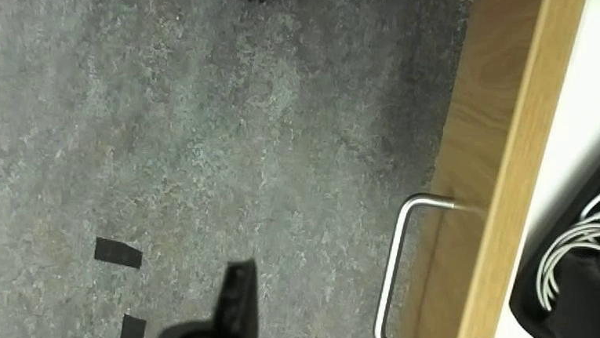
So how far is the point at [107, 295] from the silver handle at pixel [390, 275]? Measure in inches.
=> 39.9 in
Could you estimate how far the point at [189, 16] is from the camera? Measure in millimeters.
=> 1127 mm
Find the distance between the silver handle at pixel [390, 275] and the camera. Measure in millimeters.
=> 363 mm
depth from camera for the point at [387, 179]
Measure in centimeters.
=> 114.7 cm
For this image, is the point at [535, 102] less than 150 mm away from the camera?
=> No
